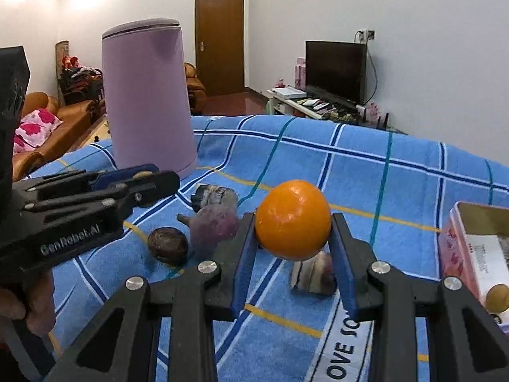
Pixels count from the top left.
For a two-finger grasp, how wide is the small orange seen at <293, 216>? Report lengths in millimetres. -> 33
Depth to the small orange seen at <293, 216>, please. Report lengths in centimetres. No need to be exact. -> 10
